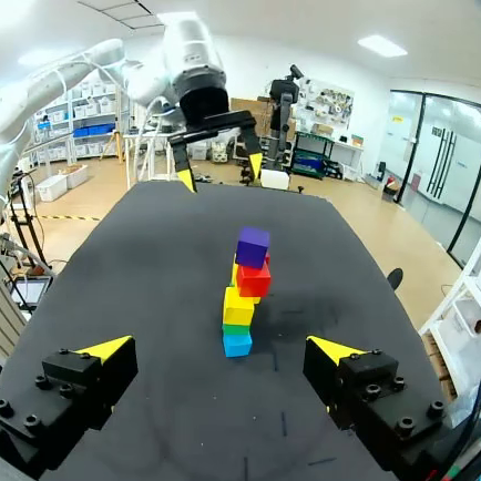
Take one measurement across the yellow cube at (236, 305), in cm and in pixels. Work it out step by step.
Physical span ≈ 3.1 cm
Opposite edges: (224, 305), (253, 307)
Apparent span = sqrt((253 - 224)^2 + (307 - 305)^2) = 29 px
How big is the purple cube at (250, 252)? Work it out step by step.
Physical span ≈ 4.1 cm
Opposite edges: (248, 266), (256, 229)
Apparent span = sqrt((256 - 248)^2 + (266 - 229)^2) = 38 px
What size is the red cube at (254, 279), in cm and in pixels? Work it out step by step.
Physical span ≈ 3.5 cm
Opposite edges: (237, 279), (270, 279)
Apparent span = 270 - 237 = 33 px
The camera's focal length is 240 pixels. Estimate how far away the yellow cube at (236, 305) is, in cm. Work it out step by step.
Depth = focal length * physical span / apparent span = 240 * 3.1 / 29 = 25.7 cm
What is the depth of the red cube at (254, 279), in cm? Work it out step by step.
Depth = focal length * physical span / apparent span = 240 * 3.5 / 33 = 25.5 cm
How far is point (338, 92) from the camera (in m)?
3.264
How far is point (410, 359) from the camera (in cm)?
27.8
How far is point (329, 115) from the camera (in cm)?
355.1
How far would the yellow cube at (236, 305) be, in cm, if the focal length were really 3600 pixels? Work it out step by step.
Depth = focal length * physical span / apparent span = 3600 * 3.1 / 29 = 384.8 cm
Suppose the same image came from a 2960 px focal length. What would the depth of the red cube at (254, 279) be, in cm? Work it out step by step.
Depth = focal length * physical span / apparent span = 2960 * 3.5 / 33 = 313.9 cm
